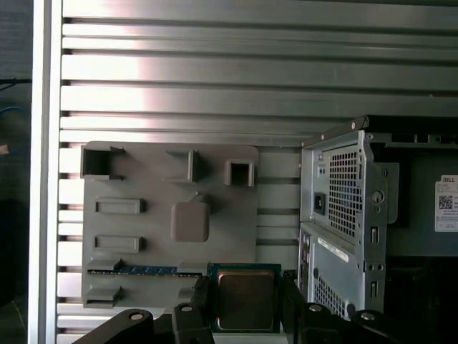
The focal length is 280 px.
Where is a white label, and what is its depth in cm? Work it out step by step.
Pixel: (447, 186)
Endpoints: (446, 175), (446, 231)
Apparent span = 231 - 175 = 56 px
True span ≈ 4.2 cm
Distance = focal length × true span / apparent span = 280 × 4.2 / 56 = 21.0 cm
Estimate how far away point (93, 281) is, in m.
0.356
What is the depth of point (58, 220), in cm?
36.4
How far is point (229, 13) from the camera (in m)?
0.364
